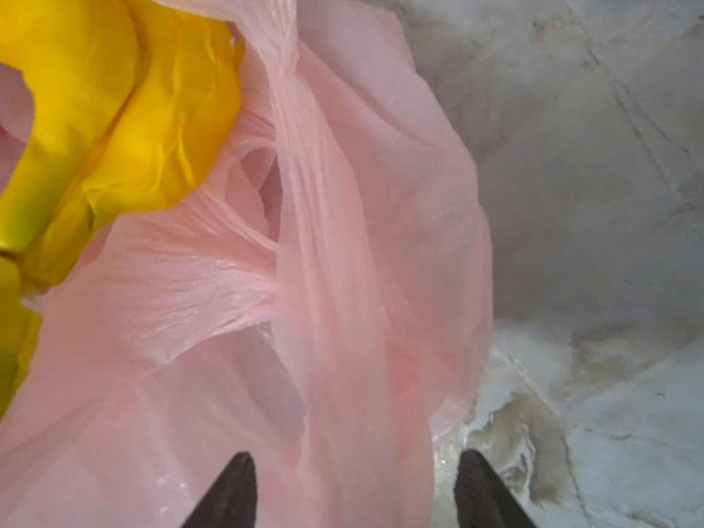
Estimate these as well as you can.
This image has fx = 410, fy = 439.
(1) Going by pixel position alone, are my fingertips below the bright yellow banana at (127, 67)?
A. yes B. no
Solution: A
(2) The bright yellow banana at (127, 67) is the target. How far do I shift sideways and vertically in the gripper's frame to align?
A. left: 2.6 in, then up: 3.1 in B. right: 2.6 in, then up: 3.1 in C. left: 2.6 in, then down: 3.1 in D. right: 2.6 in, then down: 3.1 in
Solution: A
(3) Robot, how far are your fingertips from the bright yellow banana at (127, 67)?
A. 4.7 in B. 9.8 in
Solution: A
